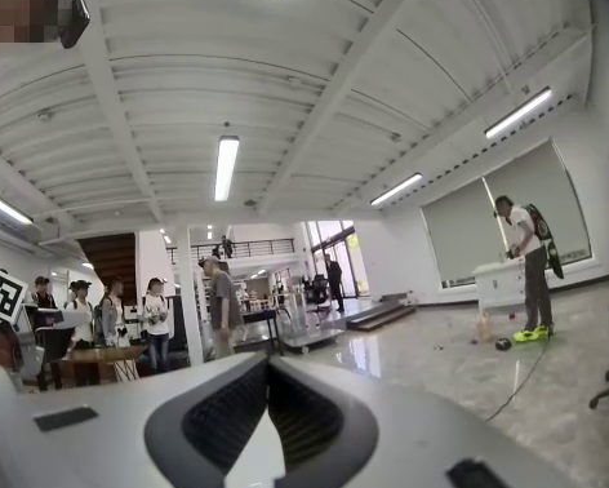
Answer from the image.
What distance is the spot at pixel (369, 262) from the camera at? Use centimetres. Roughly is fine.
598
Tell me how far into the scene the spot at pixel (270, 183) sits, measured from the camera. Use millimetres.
3060
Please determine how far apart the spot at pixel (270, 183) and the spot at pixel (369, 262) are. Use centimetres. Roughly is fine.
419
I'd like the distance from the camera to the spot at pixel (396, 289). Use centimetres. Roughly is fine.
532
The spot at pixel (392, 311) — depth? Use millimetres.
4486
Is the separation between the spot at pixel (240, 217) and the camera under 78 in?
no
